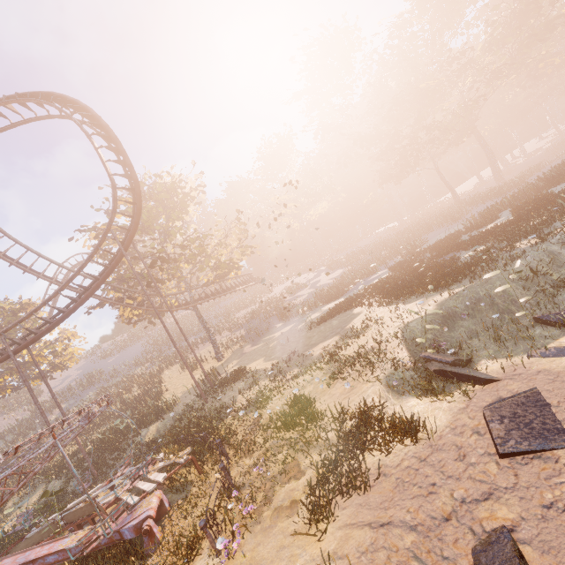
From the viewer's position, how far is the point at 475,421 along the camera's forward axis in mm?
5949

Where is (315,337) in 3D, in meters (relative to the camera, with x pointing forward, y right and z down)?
(18.33, 2.15, 3.58)

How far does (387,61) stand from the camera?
49.5m

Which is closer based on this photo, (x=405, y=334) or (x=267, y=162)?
(x=405, y=334)

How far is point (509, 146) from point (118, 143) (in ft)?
307

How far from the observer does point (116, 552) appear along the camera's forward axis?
7.51 meters

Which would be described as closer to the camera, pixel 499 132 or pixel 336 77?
pixel 336 77

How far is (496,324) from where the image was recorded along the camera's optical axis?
9180 millimetres

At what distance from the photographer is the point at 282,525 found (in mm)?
5676

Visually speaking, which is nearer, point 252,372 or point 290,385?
point 290,385

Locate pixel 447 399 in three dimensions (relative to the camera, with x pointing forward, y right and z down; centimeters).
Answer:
(708, 413, 293)

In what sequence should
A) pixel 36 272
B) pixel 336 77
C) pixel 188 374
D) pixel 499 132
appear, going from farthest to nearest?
pixel 499 132 → pixel 336 77 → pixel 188 374 → pixel 36 272

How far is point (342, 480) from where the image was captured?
6195mm

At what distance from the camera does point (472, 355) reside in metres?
8.30

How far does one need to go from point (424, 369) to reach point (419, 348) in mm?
1357

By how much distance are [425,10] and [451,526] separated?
6349 centimetres

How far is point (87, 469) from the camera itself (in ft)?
58.3

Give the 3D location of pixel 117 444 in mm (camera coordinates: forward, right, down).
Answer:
(17953, -10463, 10295)

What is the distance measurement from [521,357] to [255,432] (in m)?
8.90

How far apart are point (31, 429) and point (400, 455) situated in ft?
155

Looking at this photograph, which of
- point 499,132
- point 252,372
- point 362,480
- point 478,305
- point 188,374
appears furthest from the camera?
point 499,132

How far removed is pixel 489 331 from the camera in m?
9.14

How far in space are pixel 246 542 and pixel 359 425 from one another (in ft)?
11.6
